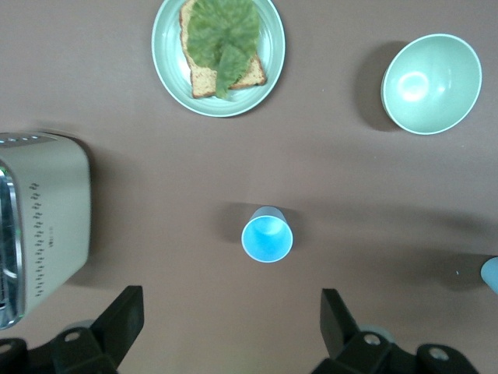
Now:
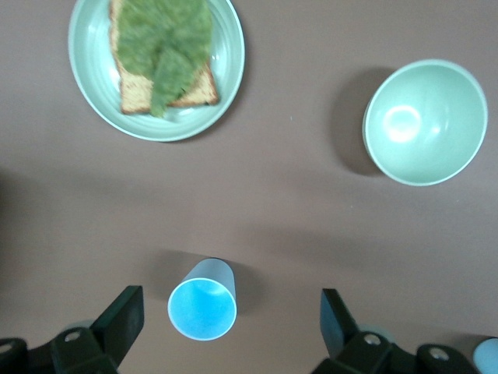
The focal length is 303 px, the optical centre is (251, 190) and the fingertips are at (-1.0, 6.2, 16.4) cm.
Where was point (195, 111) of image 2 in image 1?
[248, 91]
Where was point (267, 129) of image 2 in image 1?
[304, 100]
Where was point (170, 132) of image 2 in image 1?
[230, 109]
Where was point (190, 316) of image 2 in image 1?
[256, 247]
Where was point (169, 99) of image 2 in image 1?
[230, 83]
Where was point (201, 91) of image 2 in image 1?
[252, 75]
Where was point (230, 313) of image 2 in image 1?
[287, 243]
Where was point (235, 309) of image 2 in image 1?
[291, 238]
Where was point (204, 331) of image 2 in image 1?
[268, 256]
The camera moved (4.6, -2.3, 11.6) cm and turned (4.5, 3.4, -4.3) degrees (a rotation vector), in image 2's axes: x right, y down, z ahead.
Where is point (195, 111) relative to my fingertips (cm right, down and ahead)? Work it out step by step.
In image 1: (248, 91)
Lens distortion: small
Corrected for the turn = (248, 91) rotated by (-4.5, -3.4, 4.3) degrees = (237, 116)
Parallax in x = 237 − 195 = 42 px
Pixels from centre = 237 − 251 = -14 px
Depth = (focal length × move right − pixels from centre × move ahead) / parallax = (303 × 4.6 − (-14) × 11.6) / 42 = (1393.8 − (-162.4)) / 42 = 1556.2 / 42 = 37.1 cm
Right of the camera = (x − centre x) × depth / focal length = (195 − 251) × 37.1 / 303 = -6.9 cm
Down from the camera = (y − centre y) × depth / focal length = (111 − 190) × 37.1 / 303 = -9.7 cm
Offset = (right, down, depth) − fingertips = (-6.9, -9.7, 37.1) − (-1.0, 6.2, 16.4) = (-5.9, -15.9, 20.7) cm
Between the fingers? no
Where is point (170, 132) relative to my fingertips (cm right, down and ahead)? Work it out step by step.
In image 1: (230, 109)
Lens distortion: small
Corrected for the turn = (230, 109) rotated by (-4.5, -3.4, 4.3) degrees = (218, 132)
Parallax in x = 218 − 170 = 48 px
Pixels from centre = 218 − 251 = -33 px
Depth = (focal length × move right − pixels from centre × move ahead) / parallax = (303 × 4.6 − (-33) × 11.6) / 48 = (1393.8 − (-382.8)) / 48 = 1776.6 / 48 = 37.0 cm
Right of the camera = (x − centre x) × depth / focal length = (170 − 251) × 37.0 / 303 = -9.9 cm
Down from the camera = (y − centre y) × depth / focal length = (132 − 190) × 37.0 / 303 = -7.1 cm
Offset = (right, down, depth) − fingertips = (-9.9, -7.1, 37.0) − (-1.0, 6.2, 16.4) = (-8.9, -13.3, 20.6) cm
Between the fingers? no
